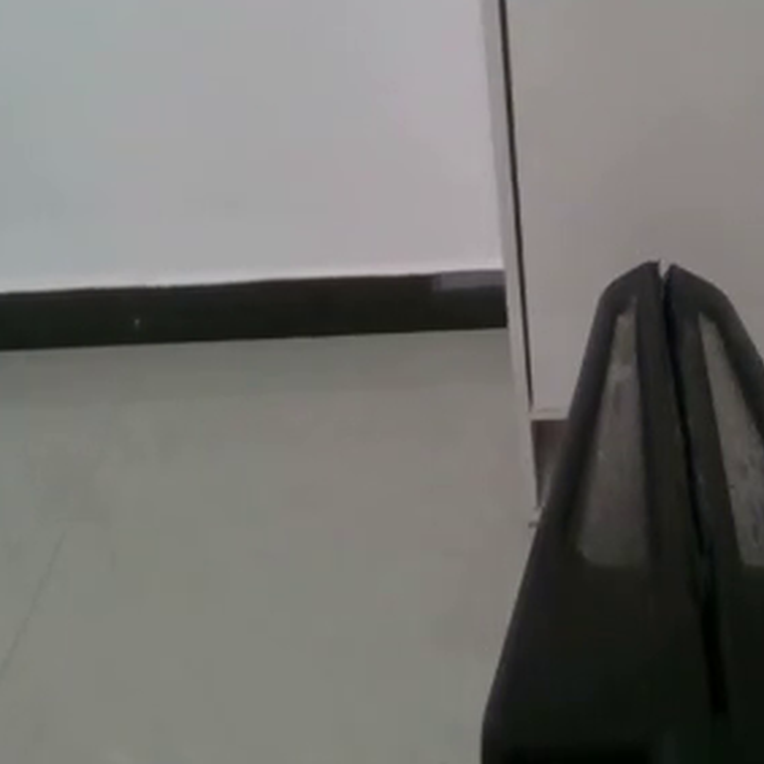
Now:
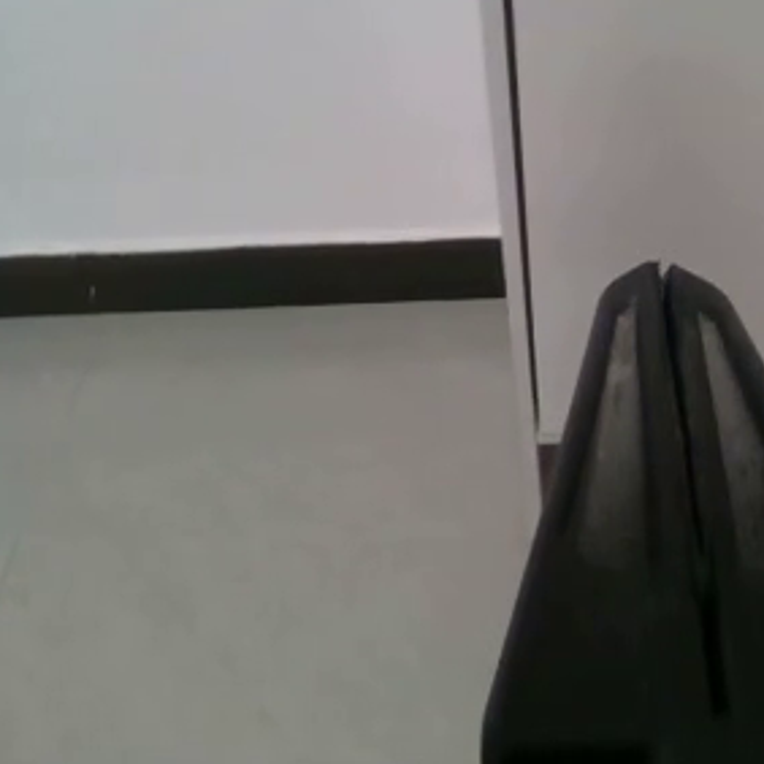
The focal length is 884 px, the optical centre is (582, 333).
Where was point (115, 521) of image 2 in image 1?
[156, 515]
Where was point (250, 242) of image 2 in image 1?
[279, 275]
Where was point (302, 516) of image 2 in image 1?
[324, 508]
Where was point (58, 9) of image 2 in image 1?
[128, 71]
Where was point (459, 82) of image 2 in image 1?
[462, 129]
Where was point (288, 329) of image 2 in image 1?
[310, 353]
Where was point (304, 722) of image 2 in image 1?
[327, 679]
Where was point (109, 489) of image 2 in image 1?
[151, 488]
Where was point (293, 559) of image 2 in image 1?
[317, 544]
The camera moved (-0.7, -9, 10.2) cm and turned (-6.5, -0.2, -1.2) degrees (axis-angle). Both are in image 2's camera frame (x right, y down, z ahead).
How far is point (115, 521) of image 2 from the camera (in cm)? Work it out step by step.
In image 1: (156, 515)
Lens distortion: small
Without the rotation = (156, 515) rotated by (6.5, 0.2, 1.2) degrees = (164, 404)
Shift in y = 404 - 521 = -117 px
Pixels from centre = 404 - 333 = 71 px
Depth = (focal length × move down - pixels from centre × move ahead) / shift = (884 × (-9) - 71 × 10.2) / (-117) = (-7956 - 724.2) / (-117) = -8680.2 / (-117) = 74.2 cm
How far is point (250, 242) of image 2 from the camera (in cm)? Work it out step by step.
In image 1: (279, 275)
Lens distortion: small
Without the rotation = (279, 275) rotated by (6.5, 0.2, 1.2) degrees = (280, 167)
Shift in y = 167 - 242 = -75 px
Pixels from centre = 167 - 333 = -166 px
Depth = (focal length × move down - pixels from centre × move ahead) / shift = (884 × (-9) - (-166) × 10.2) / (-75) = (-7956 - (-1693.2)) / (-75) = -6262.8 / (-75) = 83.5 cm
